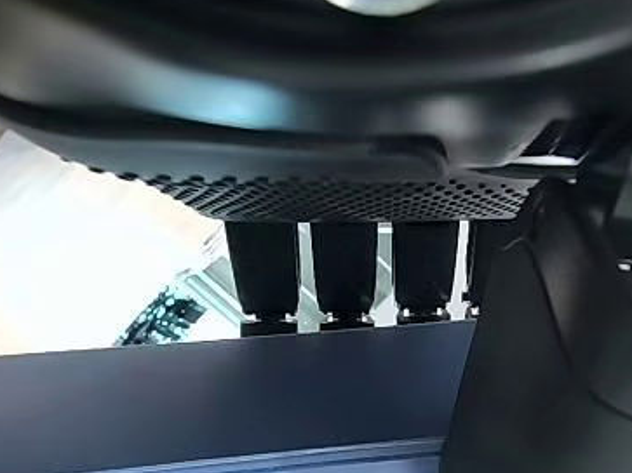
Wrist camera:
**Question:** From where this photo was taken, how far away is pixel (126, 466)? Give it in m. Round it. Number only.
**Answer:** 0.10

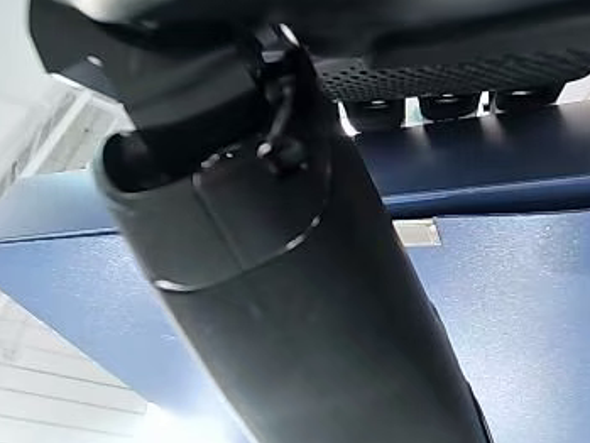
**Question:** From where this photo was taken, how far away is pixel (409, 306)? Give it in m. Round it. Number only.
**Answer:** 0.07

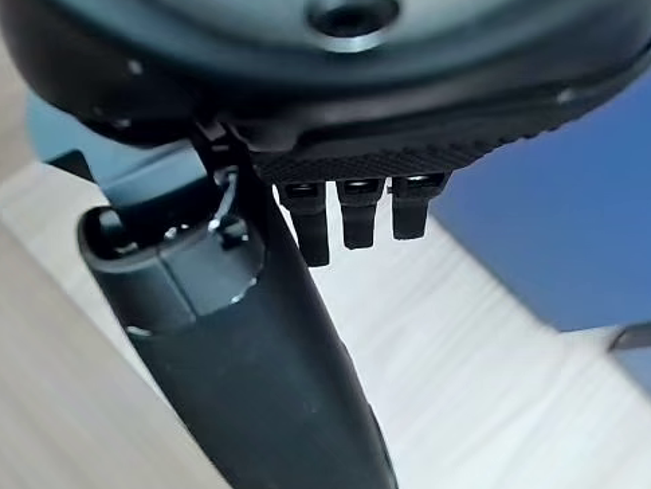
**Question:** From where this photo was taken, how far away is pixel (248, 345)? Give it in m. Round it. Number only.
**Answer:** 0.07

